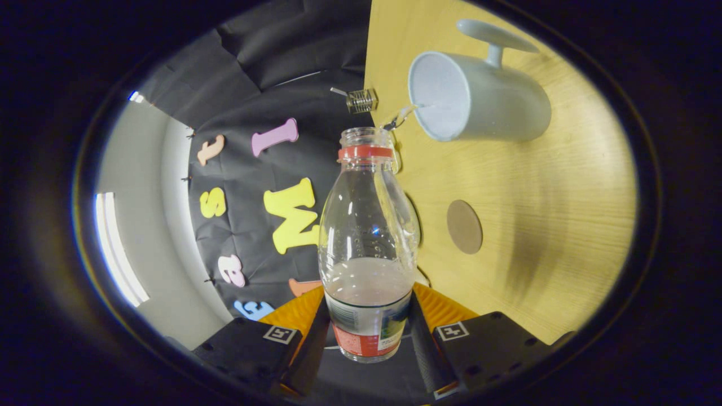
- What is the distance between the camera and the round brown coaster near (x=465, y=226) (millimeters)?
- I'd estimate 324 millimeters.
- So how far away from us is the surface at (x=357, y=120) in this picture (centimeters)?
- 80 centimeters or so.
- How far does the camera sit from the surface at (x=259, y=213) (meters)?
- I'd estimate 0.87 meters.
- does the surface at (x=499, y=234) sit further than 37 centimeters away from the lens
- no
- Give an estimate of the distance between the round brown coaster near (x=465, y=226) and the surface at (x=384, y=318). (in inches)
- About 12 inches, straight-line.
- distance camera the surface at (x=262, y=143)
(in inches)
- About 33 inches from the camera.
